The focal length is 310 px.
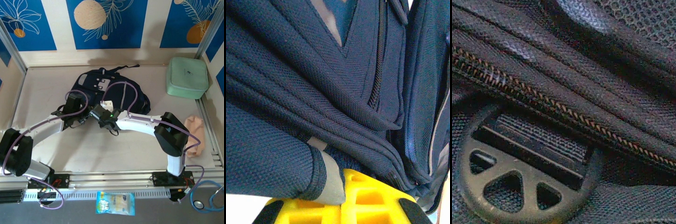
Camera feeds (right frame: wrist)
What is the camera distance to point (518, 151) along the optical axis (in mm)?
75

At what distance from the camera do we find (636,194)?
80 mm

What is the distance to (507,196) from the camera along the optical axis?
7.1 centimetres

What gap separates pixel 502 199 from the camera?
7.0 cm

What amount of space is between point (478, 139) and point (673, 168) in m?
0.053

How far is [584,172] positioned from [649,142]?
0.066 feet

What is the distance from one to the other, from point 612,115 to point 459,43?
0.043 m

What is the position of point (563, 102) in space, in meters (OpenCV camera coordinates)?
(0.000, -0.002, 0.078)

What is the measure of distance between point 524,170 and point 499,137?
11 millimetres

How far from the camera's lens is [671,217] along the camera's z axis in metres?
0.075

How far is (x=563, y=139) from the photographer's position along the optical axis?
81 mm

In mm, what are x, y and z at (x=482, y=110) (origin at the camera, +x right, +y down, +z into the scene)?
(-21, 0, 80)

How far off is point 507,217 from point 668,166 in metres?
0.045

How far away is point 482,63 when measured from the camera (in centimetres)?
7.7

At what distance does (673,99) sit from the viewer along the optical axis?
0.292ft

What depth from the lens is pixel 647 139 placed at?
0.082 m

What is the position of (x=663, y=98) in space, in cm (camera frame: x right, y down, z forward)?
(2.8, -0.4, 8.9)
